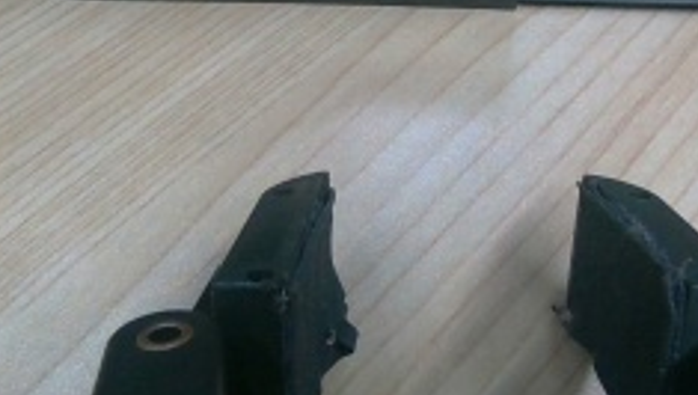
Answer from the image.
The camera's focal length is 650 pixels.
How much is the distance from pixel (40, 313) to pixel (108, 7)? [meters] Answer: 0.07 meters.
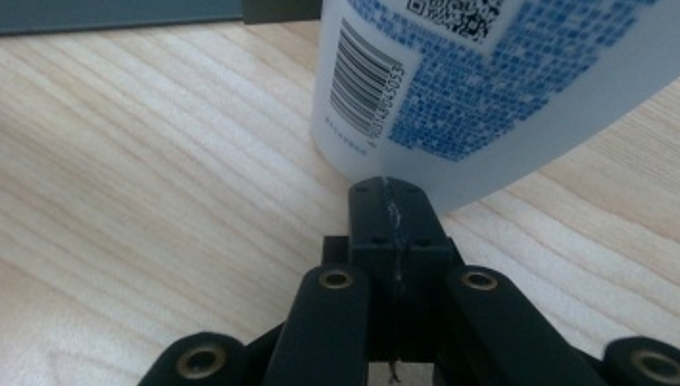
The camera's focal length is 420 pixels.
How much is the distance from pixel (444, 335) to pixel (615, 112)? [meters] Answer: 0.05 meters.
